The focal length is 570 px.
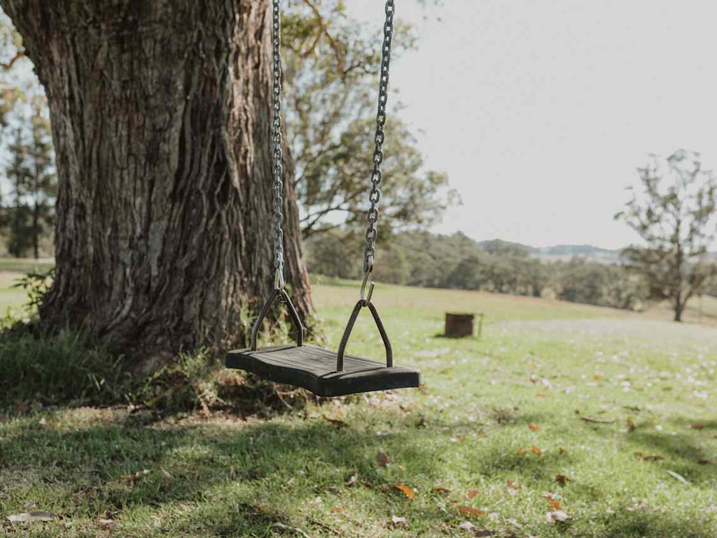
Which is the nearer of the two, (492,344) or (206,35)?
(206,35)

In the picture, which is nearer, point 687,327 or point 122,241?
point 122,241

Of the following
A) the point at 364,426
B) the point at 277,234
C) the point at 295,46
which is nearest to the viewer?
the point at 277,234

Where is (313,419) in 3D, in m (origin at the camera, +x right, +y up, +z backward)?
(-0.34, -1.16, -4.41)

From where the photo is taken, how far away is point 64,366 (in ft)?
14.9

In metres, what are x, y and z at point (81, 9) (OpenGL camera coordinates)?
(-2.22, 2.08, -4.66)

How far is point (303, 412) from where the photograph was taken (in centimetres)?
451

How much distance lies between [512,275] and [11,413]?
172 ft

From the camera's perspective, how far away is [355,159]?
2556 cm

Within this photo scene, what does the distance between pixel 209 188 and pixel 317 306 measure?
1041 centimetres

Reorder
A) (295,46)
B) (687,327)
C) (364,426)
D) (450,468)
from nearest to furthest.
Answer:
(450,468), (364,426), (295,46), (687,327)

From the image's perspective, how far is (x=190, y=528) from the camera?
2.73m

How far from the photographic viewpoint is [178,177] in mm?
4713

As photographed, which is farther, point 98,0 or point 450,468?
point 98,0

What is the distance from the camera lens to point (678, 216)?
33007 millimetres

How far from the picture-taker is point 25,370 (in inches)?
181

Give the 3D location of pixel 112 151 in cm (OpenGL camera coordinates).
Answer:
(-202, 96, -478)

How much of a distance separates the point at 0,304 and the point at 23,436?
28.2 ft

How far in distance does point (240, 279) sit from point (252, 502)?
2220 millimetres

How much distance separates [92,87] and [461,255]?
48.6 meters

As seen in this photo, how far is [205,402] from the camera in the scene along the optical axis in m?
4.38

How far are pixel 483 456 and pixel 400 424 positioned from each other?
768 mm

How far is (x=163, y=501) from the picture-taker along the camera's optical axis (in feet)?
9.90
